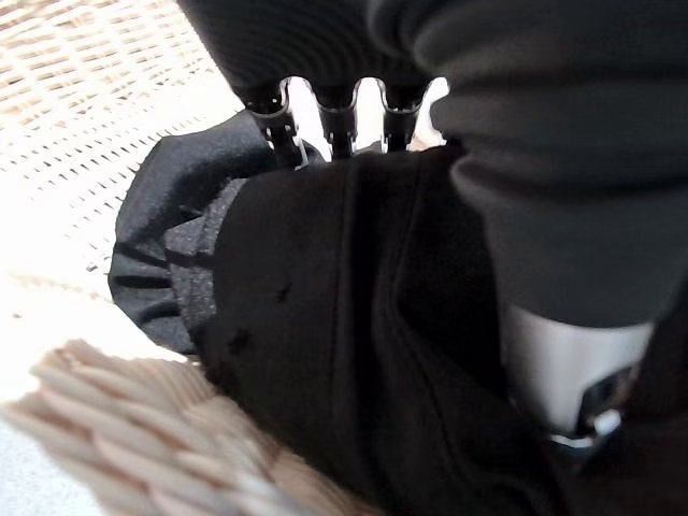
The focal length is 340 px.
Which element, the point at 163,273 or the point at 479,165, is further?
the point at 163,273

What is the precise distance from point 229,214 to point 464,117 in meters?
0.09

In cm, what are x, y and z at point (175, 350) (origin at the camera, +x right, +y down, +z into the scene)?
(-6.9, 2.9, 13.2)

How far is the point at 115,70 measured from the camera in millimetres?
205

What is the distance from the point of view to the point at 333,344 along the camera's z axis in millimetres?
92

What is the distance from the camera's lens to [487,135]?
0.06 m

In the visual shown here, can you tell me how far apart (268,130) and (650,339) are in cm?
13.2

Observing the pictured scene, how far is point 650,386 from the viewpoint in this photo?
3.35 inches

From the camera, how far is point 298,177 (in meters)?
0.12

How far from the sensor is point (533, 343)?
2.93 inches

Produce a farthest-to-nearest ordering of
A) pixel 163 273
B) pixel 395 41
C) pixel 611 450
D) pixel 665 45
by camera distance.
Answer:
pixel 163 273 > pixel 611 450 > pixel 395 41 > pixel 665 45

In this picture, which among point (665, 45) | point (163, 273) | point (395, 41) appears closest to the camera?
point (665, 45)

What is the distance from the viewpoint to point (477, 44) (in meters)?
0.05

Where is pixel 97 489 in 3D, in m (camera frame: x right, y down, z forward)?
(-0.053, 0.044, 0.070)

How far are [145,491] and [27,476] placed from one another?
23 mm

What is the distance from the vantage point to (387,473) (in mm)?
85

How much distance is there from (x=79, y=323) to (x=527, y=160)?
0.13 meters

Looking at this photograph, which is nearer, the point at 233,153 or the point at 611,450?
the point at 611,450

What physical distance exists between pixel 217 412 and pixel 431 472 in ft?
0.20

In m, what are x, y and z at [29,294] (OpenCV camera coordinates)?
(-0.103, 0.005, 0.107)

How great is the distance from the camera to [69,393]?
0.08 meters

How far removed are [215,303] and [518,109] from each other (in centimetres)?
10.6

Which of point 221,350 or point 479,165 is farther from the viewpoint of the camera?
point 221,350
